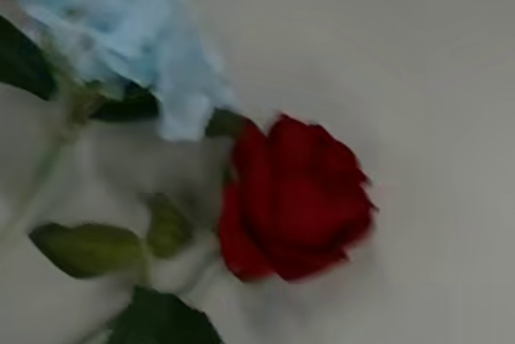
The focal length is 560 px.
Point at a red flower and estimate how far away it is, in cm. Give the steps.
Position in the image: (294, 200)
Edge pixels: (296, 120), (296, 279)
Apparent size = 279 - 120 = 159 px
True size ~ 8.3 cm
Distance from the camera = focal length * true size / apparent size = 560 * 8.3 / 159 = 29.2 cm
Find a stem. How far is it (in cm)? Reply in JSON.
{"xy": [52, 159], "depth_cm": 38.7}
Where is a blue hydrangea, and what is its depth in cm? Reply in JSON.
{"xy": [109, 19], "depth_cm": 29.5}
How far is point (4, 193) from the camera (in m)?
0.39
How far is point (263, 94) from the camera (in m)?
0.35
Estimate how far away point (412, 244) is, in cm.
30.8
